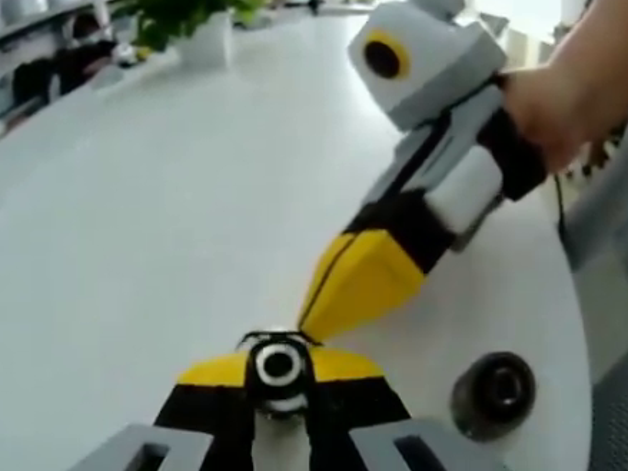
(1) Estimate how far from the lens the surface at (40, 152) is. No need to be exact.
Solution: 36 centimeters.
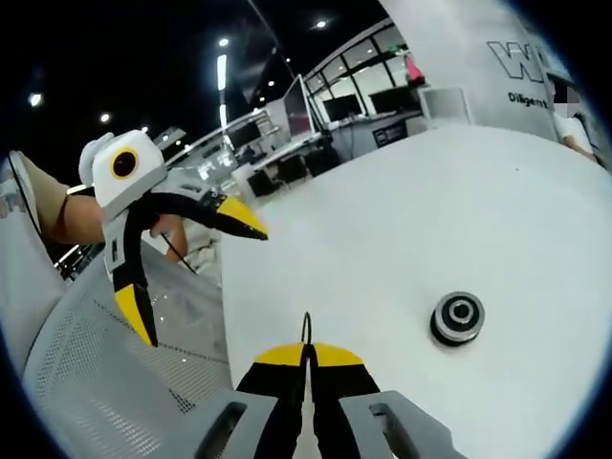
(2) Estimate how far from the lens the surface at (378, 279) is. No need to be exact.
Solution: 19 centimeters.
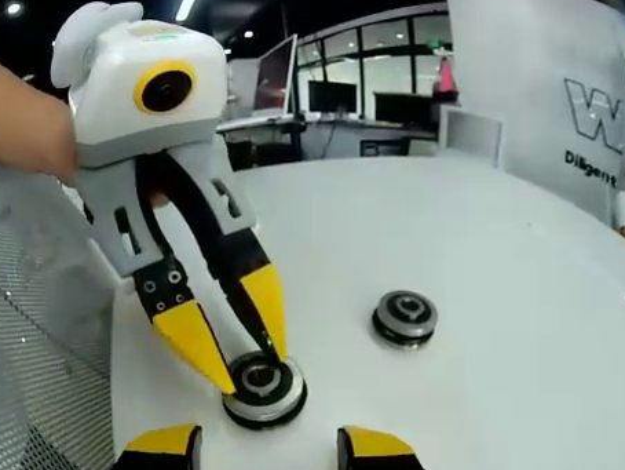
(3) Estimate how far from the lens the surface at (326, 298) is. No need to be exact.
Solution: 22 centimeters.
